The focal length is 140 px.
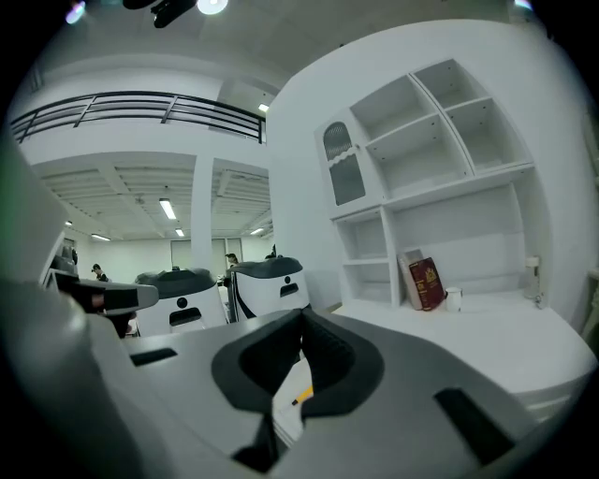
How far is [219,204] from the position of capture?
3.39 meters

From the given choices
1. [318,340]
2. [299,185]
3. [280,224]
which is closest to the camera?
[318,340]

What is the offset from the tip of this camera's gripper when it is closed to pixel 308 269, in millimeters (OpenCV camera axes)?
(73, 261, 1303)

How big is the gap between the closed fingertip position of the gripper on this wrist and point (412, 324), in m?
0.62

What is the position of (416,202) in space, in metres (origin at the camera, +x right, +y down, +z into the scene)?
(0.586, -0.186, 0.592)

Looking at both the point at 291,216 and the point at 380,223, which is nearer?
the point at 380,223

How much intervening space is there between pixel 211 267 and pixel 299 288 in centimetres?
99.1

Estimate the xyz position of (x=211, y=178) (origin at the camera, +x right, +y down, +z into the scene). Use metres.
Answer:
(-1.108, -0.743, 1.474)

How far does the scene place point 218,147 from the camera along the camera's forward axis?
1563 millimetres

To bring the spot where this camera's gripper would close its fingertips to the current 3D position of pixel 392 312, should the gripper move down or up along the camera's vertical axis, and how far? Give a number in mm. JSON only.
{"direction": "down", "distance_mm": 300}

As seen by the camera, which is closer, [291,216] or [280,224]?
[291,216]

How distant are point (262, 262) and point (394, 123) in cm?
133.4

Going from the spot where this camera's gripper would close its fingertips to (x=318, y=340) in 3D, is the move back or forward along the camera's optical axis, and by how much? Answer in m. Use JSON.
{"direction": "back", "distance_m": 0.024}

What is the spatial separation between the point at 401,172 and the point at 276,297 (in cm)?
114.5

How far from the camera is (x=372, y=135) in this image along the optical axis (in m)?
0.80

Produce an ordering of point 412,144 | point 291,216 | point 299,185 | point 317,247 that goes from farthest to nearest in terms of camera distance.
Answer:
1. point 291,216
2. point 299,185
3. point 317,247
4. point 412,144

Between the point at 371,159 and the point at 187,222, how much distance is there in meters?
5.60

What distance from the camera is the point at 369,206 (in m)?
0.63

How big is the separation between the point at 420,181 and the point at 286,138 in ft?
5.45

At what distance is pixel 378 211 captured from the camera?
651mm

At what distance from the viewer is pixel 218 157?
61.13 inches

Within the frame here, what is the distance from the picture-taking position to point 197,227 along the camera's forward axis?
1.33 meters

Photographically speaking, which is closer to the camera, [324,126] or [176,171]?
[324,126]

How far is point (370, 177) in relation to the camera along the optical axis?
619 mm

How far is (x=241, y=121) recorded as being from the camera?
2.10 m

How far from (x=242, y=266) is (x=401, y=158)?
4.352 feet

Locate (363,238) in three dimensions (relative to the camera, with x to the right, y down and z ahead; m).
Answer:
(0.422, -0.006, 0.921)
